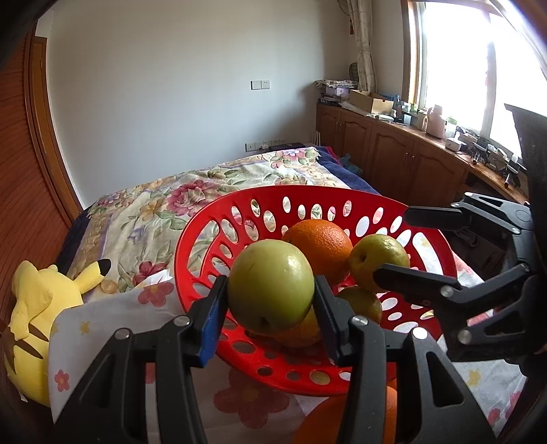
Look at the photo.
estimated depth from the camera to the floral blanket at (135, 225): 75.4cm
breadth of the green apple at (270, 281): 4.3cm
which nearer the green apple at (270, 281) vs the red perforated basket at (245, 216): The green apple
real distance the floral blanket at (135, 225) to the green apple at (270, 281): 87.5cm
